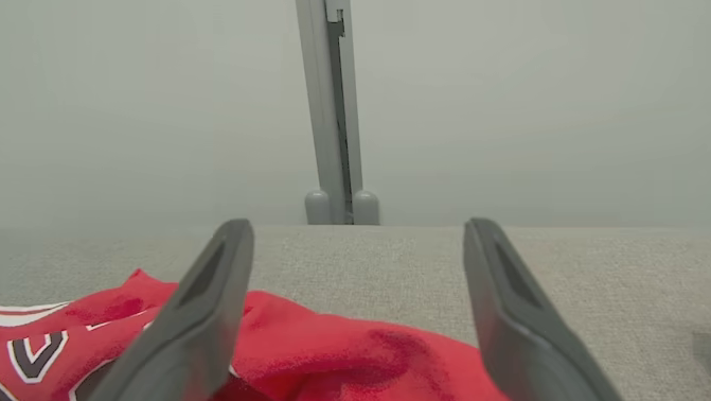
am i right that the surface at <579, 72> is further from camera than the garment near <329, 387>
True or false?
true
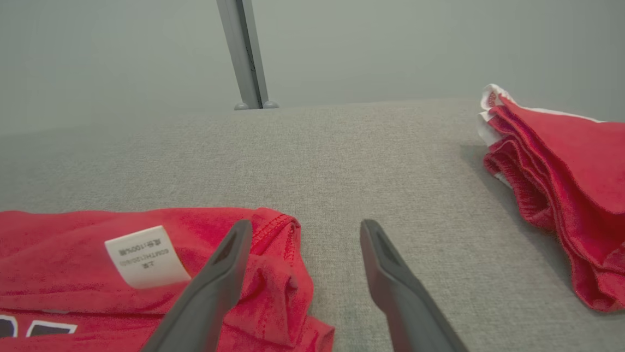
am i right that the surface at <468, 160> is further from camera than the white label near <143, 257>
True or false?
true
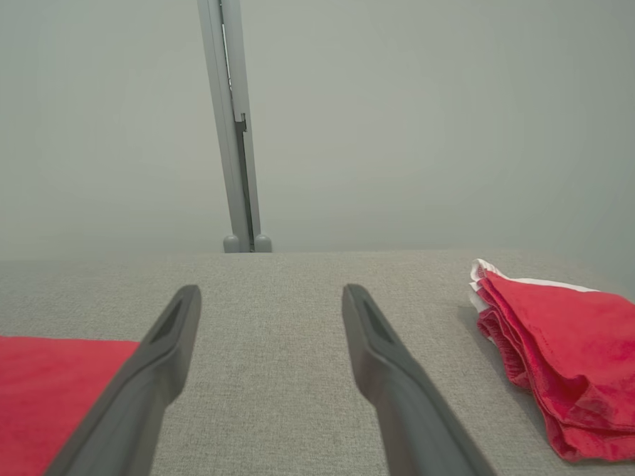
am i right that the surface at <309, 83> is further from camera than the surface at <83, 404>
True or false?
true
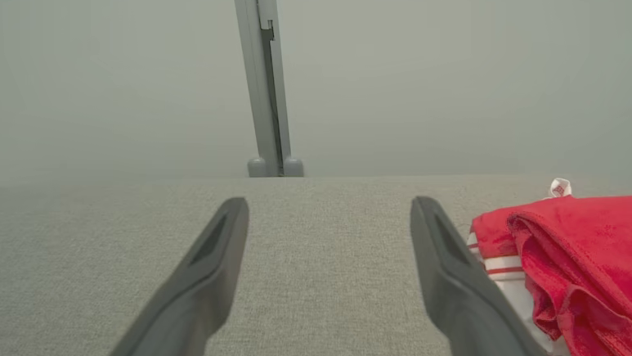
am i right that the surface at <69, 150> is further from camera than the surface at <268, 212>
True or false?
true
